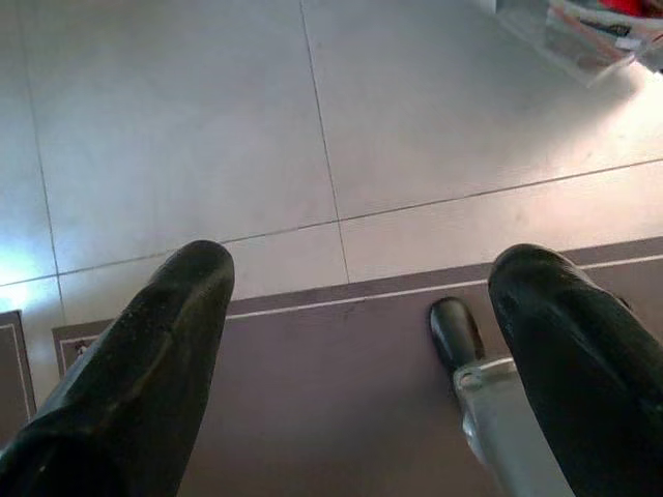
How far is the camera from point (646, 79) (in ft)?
1.929

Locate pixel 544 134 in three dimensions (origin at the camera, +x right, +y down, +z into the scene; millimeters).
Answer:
(309, -164, 615)

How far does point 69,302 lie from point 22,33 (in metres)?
0.536

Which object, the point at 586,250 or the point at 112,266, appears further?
the point at 112,266

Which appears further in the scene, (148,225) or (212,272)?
(148,225)

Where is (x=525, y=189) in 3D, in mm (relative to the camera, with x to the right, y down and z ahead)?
(284, -83, 624)

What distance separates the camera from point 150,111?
736mm

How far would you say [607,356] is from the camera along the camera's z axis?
0.062 meters

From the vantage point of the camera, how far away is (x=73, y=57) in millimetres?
785

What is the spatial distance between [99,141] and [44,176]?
133mm

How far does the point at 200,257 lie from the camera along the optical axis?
0.295 ft

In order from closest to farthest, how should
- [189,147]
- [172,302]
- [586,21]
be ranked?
[172,302]
[586,21]
[189,147]

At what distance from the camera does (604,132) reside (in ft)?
1.974

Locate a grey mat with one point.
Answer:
[342, 393]

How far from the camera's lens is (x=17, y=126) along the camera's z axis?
2.594 feet

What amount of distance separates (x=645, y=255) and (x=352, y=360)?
46.5 centimetres

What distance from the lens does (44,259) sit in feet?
2.570

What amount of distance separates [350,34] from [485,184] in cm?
31.9
